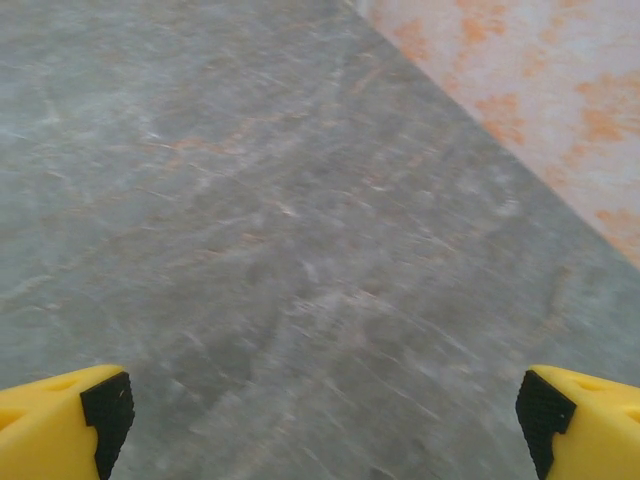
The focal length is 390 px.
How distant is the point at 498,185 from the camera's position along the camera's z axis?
0.825ft

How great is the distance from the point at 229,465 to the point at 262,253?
3.73 inches

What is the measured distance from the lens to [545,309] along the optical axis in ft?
0.652

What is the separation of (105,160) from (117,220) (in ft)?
0.157

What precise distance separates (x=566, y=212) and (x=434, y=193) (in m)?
0.085

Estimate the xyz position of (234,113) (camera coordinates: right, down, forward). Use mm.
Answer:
(-61, -83, 264)

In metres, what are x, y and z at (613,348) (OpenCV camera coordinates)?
(0.142, 0.055, 0.189)

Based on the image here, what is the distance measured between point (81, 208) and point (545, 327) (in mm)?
245

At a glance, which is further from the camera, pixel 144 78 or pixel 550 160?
pixel 550 160

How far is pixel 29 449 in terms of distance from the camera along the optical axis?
2.46 inches

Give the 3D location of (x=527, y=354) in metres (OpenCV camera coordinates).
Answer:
(0.096, 0.055, 0.182)

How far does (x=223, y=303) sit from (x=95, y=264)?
0.065m

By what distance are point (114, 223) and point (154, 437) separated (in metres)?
0.108

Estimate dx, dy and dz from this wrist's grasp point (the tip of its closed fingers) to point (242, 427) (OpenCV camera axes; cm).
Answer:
(-3.2, 3.9, 5.7)

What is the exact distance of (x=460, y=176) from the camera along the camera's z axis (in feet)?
0.827

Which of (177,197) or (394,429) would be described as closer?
(394,429)

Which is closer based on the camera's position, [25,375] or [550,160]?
[25,375]

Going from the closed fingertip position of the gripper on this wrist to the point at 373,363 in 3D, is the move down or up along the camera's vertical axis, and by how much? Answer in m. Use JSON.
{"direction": "down", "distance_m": 0.021}

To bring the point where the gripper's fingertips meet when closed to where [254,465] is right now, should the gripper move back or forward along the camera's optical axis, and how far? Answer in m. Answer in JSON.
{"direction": "forward", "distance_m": 0.050}

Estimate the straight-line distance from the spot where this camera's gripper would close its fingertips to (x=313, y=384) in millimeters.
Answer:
75

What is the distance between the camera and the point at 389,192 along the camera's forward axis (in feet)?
0.773

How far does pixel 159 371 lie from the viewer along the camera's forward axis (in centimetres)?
15.9

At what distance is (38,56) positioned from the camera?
0.912 ft

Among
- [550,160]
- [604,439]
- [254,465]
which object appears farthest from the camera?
[550,160]

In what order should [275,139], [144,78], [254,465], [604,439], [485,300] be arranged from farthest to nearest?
[144,78], [275,139], [485,300], [254,465], [604,439]

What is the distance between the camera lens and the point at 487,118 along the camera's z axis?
343 millimetres

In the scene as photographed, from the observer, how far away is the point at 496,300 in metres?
0.199
